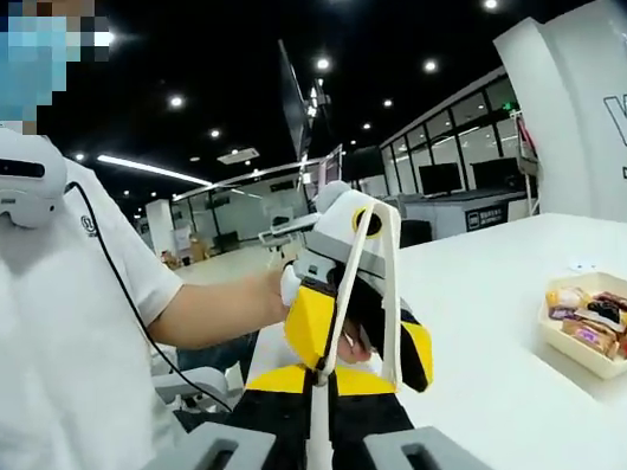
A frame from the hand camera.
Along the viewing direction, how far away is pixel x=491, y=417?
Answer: about 11.7 centimetres
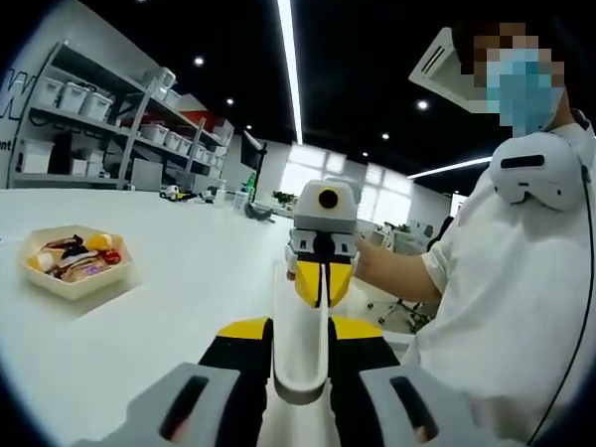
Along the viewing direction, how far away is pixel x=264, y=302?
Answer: about 30.2 centimetres
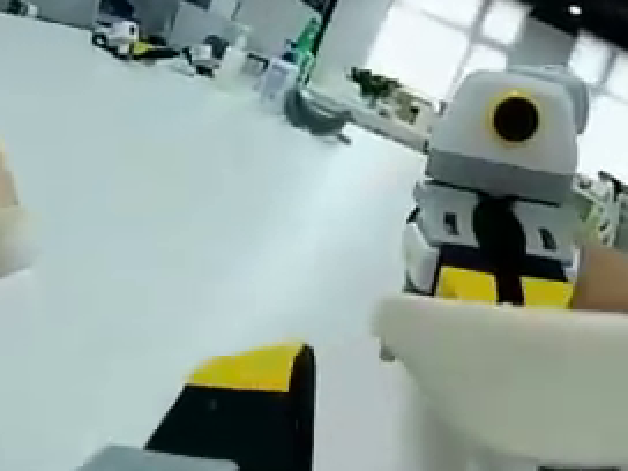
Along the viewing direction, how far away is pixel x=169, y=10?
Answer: about 308.4 centimetres
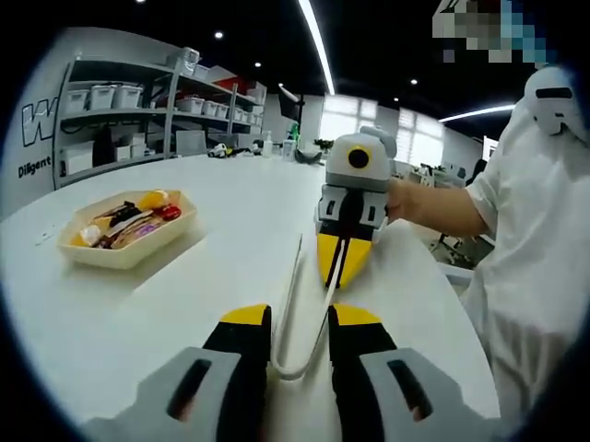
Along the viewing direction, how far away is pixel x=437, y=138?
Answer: about 432.8 centimetres
